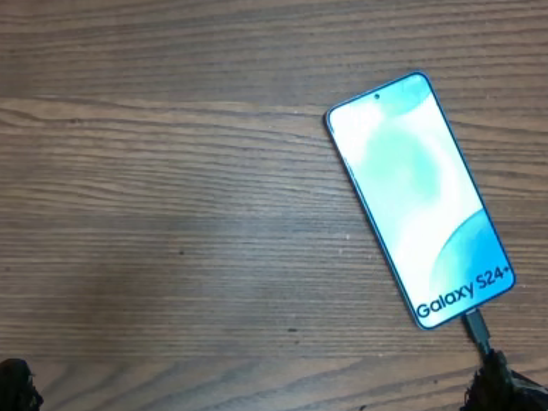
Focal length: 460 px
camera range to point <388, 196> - 299 mm
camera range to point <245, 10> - 302 mm
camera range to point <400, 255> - 298 mm
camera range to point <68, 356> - 272 mm
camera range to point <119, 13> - 291 mm
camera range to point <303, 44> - 306 mm
